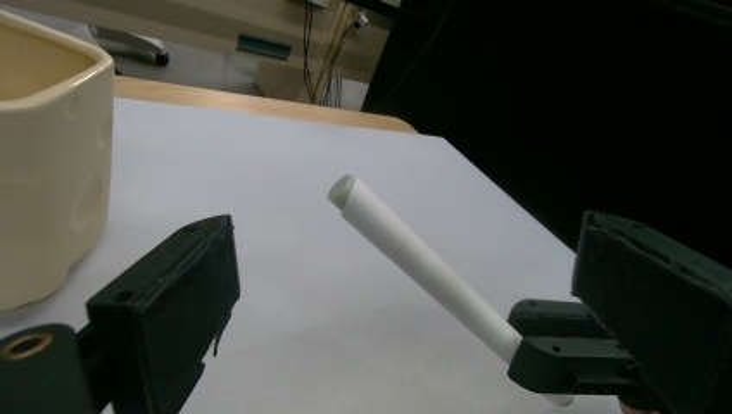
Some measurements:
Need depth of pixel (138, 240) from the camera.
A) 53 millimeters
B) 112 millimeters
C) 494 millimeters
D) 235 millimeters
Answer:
D
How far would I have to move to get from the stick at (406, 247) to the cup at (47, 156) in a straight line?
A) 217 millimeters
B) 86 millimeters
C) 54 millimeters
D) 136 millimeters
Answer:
D
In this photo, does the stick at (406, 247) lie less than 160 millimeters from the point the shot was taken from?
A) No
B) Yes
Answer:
B
